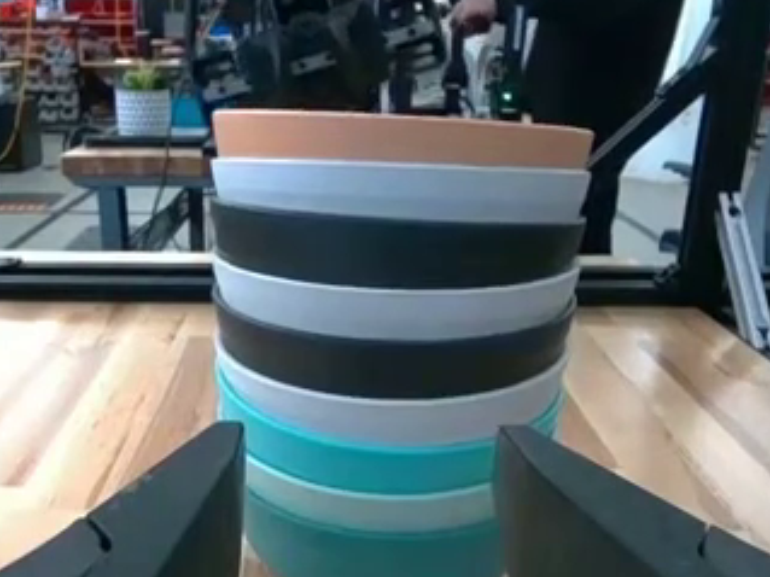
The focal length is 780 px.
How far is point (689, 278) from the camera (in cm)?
75.9
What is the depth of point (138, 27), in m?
5.15
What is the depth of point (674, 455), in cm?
49.2
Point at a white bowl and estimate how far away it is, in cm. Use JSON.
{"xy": [380, 189], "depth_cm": 24.2}
